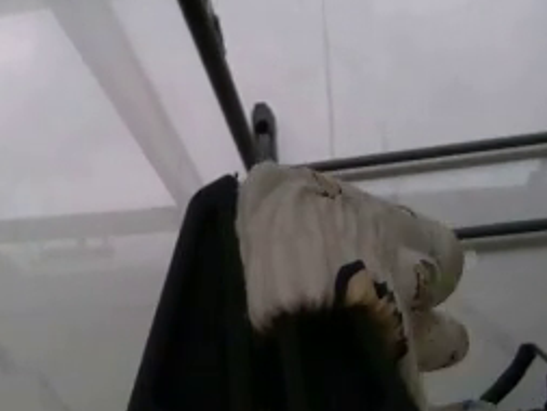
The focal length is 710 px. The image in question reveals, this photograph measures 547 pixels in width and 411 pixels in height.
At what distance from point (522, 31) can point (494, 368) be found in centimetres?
62.3

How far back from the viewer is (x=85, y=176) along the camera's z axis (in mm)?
1332

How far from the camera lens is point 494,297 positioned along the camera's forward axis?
1.203 m

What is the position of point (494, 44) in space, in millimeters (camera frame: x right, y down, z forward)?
(399, -296, 1366)

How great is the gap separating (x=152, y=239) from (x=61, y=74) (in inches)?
16.49

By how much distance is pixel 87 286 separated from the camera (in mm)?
1252

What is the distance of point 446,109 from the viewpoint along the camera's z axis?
4.360 feet

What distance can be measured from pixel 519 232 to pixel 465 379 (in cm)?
26.5

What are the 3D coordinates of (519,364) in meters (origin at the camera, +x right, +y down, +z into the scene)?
(0.374, 0.245, 1.140)

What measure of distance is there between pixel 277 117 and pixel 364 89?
0.168m

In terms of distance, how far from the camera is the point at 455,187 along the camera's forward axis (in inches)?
50.26

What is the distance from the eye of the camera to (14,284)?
4.146 feet

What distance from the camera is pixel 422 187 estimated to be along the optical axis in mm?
1280

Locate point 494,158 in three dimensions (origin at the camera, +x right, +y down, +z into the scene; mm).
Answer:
(378, -80, 1292)

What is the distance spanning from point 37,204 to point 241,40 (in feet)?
1.678

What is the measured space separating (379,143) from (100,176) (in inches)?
20.54

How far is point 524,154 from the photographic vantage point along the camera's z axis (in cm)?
128.8

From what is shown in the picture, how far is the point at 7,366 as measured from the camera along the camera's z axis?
121.3cm
